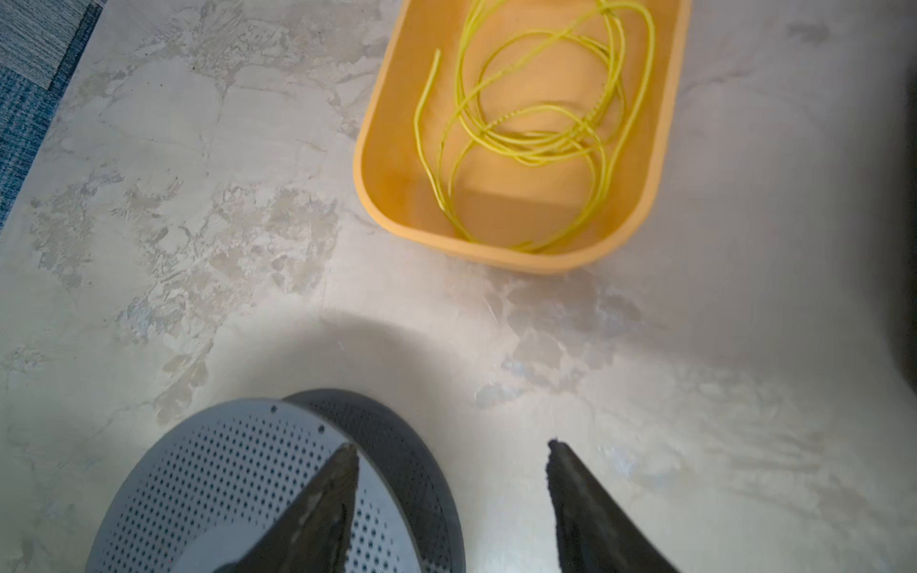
Input: A lid slides in horizontally and hides the grey perforated disc at (224, 472) only after hiding the grey spool at (396, 450). From which side of the image does it enter: right or left?
Output: right
Input: Numbering the items starting from the image's right edge, which gets number 1, the grey perforated disc at (224, 472) or the grey spool at (396, 450)?
Output: the grey spool
